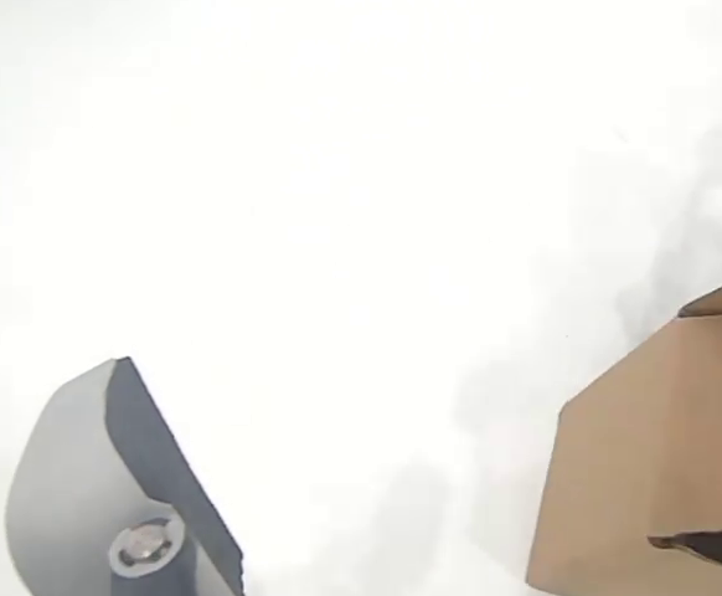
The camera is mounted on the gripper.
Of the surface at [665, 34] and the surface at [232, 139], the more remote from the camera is the surface at [665, 34].
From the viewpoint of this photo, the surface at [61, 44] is 29.8cm away.
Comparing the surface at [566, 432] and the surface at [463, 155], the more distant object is the surface at [463, 155].
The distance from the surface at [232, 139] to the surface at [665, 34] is 36.6cm.
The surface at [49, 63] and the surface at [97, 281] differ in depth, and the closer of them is the surface at [97, 281].
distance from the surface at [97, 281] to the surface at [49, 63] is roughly 11.4cm
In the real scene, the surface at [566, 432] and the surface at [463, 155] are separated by 16.0cm, point to point.
